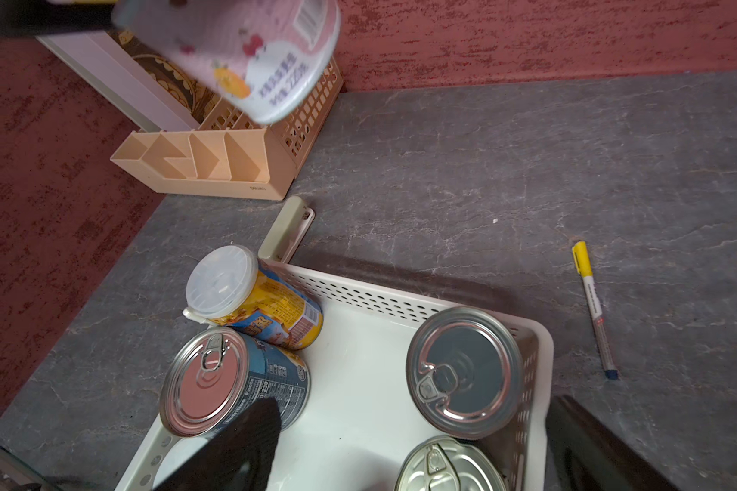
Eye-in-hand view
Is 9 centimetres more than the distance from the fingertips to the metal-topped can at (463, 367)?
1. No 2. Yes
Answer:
1. No
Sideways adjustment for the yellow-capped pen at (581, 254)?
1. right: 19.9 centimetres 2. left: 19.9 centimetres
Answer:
1. right: 19.9 centimetres
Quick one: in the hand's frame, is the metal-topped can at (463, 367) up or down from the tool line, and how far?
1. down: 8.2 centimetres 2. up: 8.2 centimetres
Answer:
1. down: 8.2 centimetres
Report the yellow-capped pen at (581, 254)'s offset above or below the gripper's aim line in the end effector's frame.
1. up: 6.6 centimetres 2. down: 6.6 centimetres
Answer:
2. down: 6.6 centimetres
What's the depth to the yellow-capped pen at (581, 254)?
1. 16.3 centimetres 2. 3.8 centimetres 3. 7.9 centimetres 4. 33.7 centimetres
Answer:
4. 33.7 centimetres
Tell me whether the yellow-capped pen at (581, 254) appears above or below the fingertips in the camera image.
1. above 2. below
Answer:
1. above
